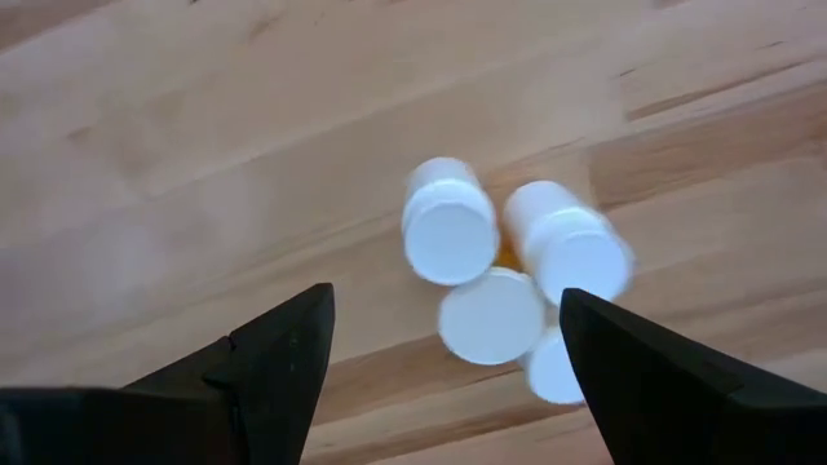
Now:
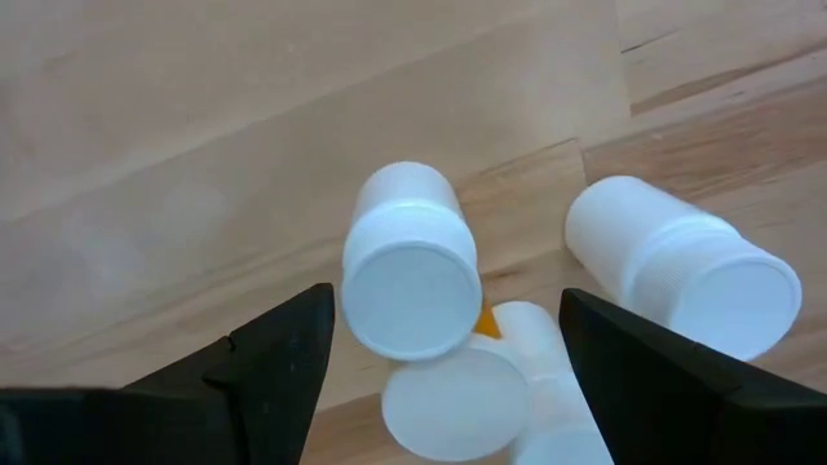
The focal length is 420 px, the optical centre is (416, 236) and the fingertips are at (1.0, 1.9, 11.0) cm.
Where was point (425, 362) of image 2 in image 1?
[466, 285]
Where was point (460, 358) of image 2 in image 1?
[488, 282]
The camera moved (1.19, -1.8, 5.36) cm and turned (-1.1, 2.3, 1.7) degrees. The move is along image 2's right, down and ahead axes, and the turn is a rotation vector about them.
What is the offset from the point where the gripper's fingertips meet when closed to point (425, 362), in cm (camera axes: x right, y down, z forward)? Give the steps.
Same point in image 1: (466, 285)
Lens distortion: small
Without the rotation = (466, 285) rotated by (1.1, -2.3, -1.7) degrees = (450, 275)
Parallax in y = 275 - 362 = -87 px
Pixels from centre = 275 - 236 = 39 px
Depth = (focal length · move down - pixels from centre · move ahead) / parallax = (420 · (-1.8) - 39 · 5.36) / (-87) = (-756 - 209.04) / (-87) = -965.04 / (-87) = 11.1 cm
Right of the camera = (x - centre x) · depth / focal length = (425 - 416) · 11.1 / 420 = 0.2 cm
Down from the camera = (y - centre y) · depth / focal length = (362 - 236) · 11.1 / 420 = 3.3 cm
Offset = (right, down, depth) - fingertips = (0.2, 3.3, 11.1) - (1.0, 1.9, 11.0) = (-0.8, 1.4, 0.1) cm
Would the fingertips close on that exact spot? maybe
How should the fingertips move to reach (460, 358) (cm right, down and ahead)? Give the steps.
Same point in image 1: (488, 282)
Lens distortion: small
Without the rotation = (488, 282) rotated by (1.1, -2.3, -1.7) degrees = (472, 272)
Parallax in y = 272 - 358 = -86 px
Pixels from centre = 272 - 236 = 36 px
Depth = (focal length · move down - pixels from centre · move ahead) / parallax = (420 · (-1.8) - 36 · 5.36) / (-86) = (-756 - 192.96) / (-86) = -948.96 / (-86) = 11.0 cm
Right of the camera = (x - centre x) · depth / focal length = (460 - 416) · 11.0 / 420 = 1.2 cm
Down from the camera = (y - centre y) · depth / focal length = (358 - 236) · 11.0 / 420 = 3.2 cm
Offset = (right, down, depth) - fingertips = (1.2, 3.2, 11.0) - (1.0, 1.9, 11.0) = (0.2, 1.3, 0.0) cm
Would the fingertips close on that exact spot? maybe
